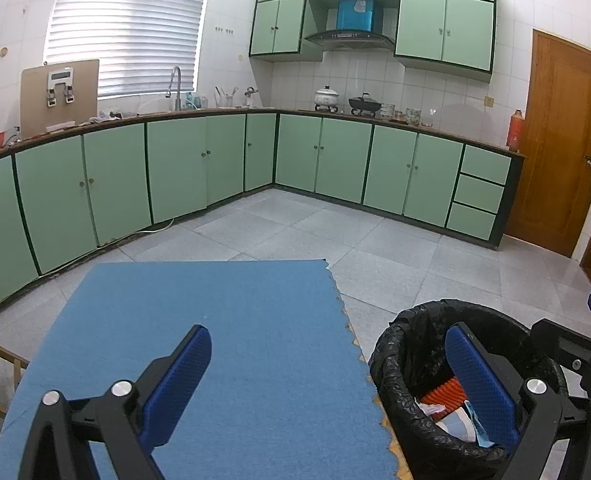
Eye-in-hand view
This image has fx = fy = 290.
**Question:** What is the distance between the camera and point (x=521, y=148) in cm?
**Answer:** 187 cm

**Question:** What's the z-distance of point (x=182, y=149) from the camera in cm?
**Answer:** 183 cm

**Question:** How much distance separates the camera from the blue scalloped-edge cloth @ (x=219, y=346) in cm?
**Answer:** 41 cm

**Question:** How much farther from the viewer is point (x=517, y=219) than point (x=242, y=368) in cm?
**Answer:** 171 cm

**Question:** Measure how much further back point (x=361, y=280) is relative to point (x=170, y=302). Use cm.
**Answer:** 101 cm

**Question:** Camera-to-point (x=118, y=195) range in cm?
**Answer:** 153 cm

